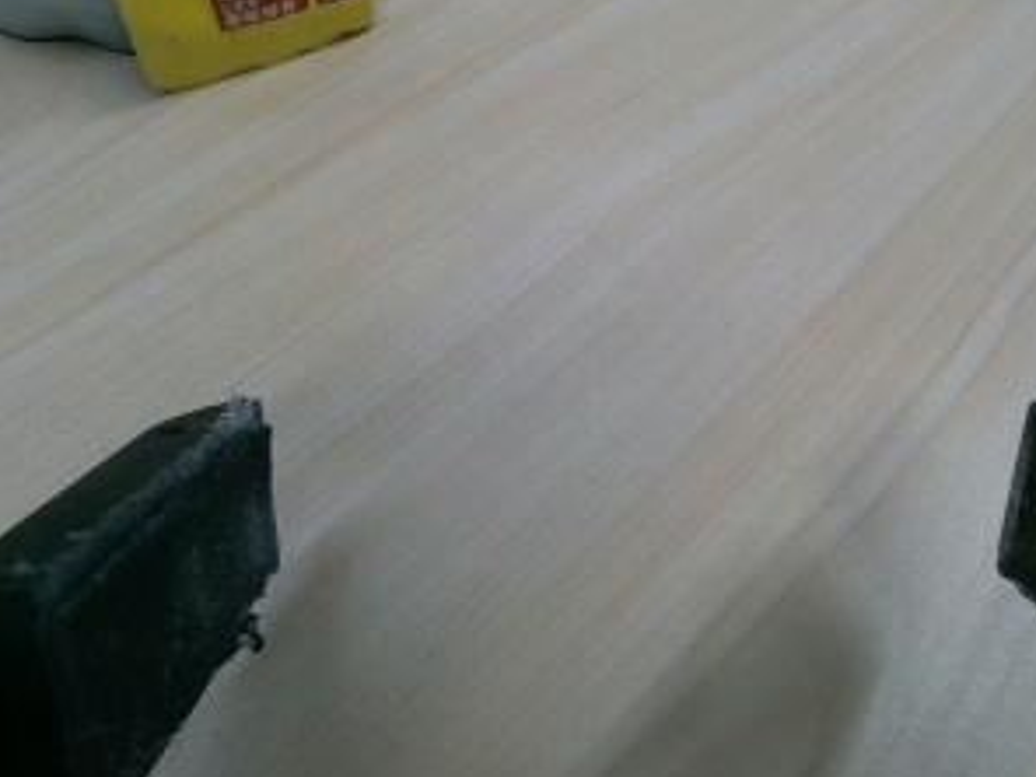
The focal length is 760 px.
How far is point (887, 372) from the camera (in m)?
0.132
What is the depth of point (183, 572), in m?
0.069
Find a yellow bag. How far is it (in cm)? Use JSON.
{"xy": [222, 15], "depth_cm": 13.3}
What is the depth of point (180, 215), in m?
0.131
